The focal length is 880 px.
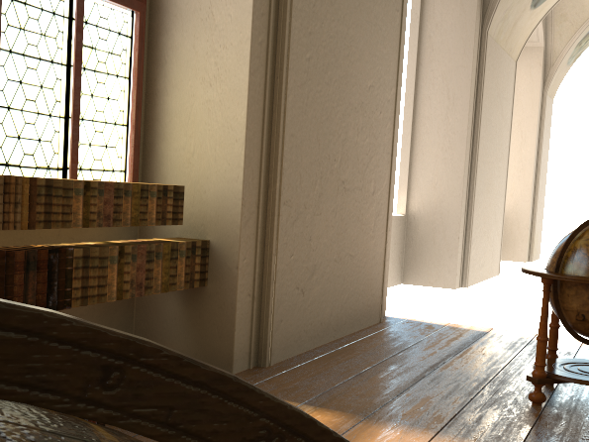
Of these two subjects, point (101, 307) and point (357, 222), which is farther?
point (357, 222)

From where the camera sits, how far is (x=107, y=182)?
560 cm

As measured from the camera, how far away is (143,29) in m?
6.87

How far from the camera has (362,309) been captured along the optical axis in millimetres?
9400

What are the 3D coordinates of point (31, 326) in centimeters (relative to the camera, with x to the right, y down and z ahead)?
(-11, 5, 38)

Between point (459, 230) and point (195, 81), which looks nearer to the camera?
point (195, 81)

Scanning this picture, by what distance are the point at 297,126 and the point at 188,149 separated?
100 centimetres

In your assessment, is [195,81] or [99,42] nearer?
[99,42]

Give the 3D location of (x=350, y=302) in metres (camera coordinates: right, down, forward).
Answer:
(0.58, 0.84, 9.01)

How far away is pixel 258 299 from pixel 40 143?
2.17 m

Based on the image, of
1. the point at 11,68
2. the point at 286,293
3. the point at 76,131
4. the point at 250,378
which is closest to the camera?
the point at 11,68

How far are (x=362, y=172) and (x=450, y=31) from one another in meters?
5.88

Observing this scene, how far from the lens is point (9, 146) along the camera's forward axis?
5694 mm

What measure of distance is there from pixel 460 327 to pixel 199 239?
165 inches

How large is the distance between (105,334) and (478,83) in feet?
47.3

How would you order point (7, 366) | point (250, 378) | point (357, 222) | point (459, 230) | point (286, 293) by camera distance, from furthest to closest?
point (459, 230) > point (357, 222) > point (286, 293) > point (250, 378) > point (7, 366)

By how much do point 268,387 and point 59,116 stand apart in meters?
2.41

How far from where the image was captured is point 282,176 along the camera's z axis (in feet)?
23.5

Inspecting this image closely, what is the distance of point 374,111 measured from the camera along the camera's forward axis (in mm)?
9258

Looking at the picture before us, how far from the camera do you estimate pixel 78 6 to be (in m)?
6.12

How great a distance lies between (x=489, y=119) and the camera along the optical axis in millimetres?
15069

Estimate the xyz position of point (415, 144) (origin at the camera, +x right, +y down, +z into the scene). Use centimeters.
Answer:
(197, -125, 1429)

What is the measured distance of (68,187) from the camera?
5.24 meters
